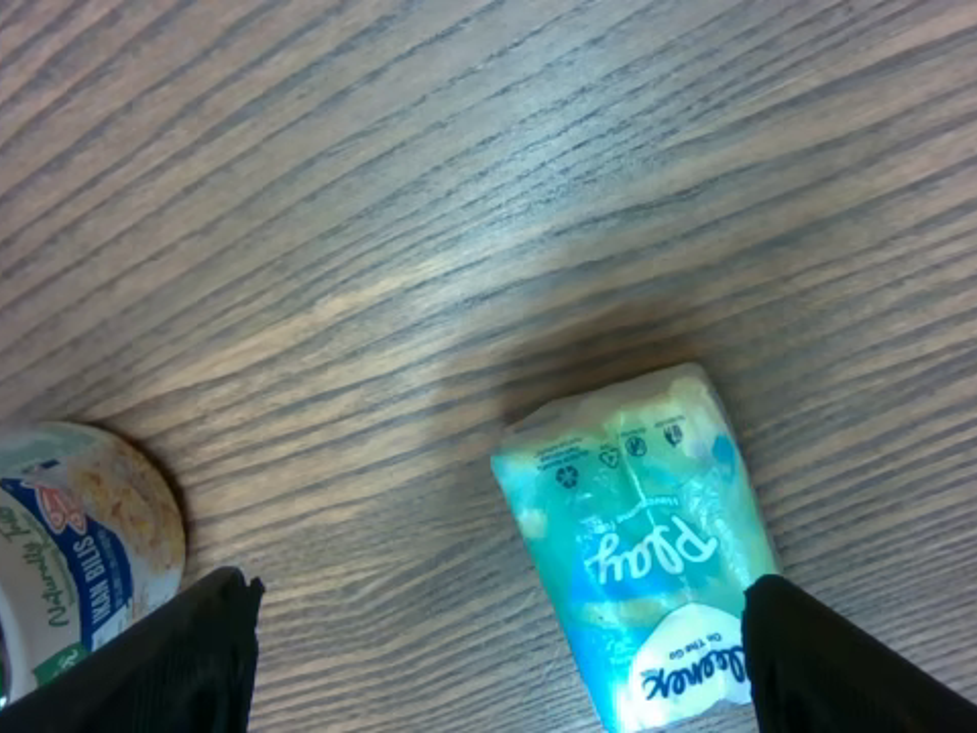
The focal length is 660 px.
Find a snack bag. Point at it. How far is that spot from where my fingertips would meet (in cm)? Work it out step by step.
Where the fingertips would meet: at (515, 606), depth ≈ 9.5 cm
Snack bag: at (619, 467), depth ≈ 13.8 cm
Forward = object depth - fingertip depth = 13.8 - 9.5 = 4.3 cm
Right of the fingertips ≈ 2.2 cm
Down from the fingertips ≈ -1.3 cm
Total distance = √(forward² + right² + down²) = √(4.3² + 2.2² + (-1.3)²) = 5.0 cm
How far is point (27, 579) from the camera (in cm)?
13.2
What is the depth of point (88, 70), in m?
0.17
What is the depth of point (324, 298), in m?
0.17
